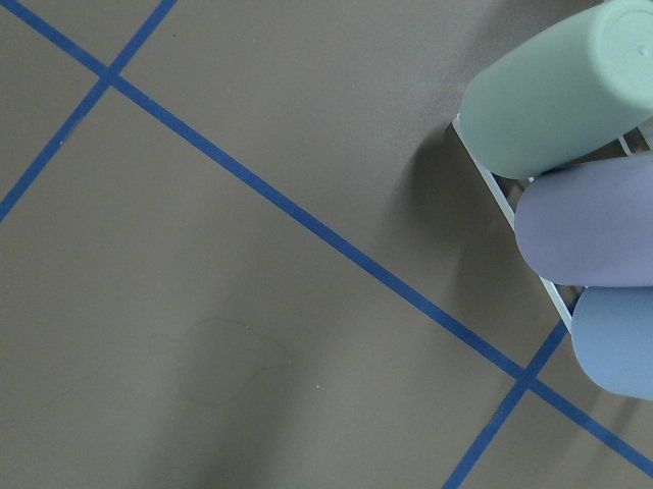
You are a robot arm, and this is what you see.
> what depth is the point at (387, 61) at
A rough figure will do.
Roughly 15 in.
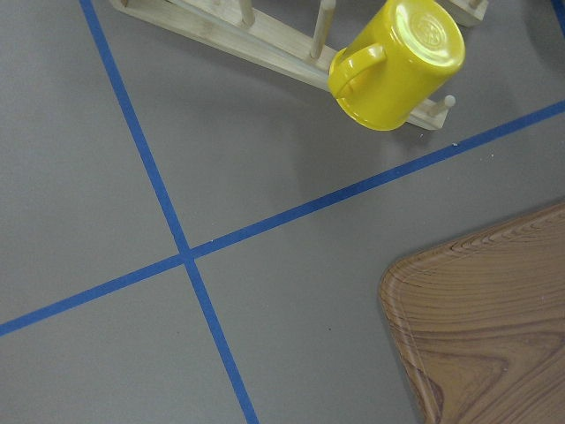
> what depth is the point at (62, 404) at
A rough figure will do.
Roughly 15 in.
